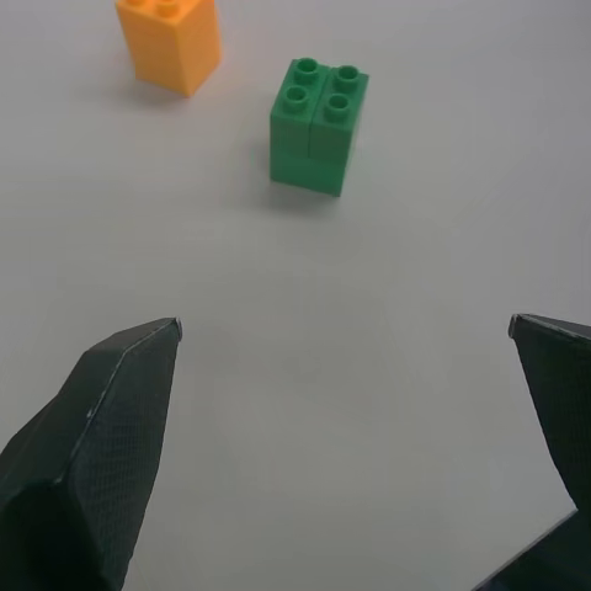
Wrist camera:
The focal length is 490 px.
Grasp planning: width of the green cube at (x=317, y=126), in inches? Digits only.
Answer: 1.2
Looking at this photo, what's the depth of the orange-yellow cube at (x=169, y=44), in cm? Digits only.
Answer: 20.4
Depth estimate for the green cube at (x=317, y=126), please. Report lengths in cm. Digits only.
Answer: 17.3
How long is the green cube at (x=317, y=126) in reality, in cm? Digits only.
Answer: 4.7
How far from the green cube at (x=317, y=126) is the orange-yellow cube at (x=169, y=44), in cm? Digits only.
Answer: 8.3
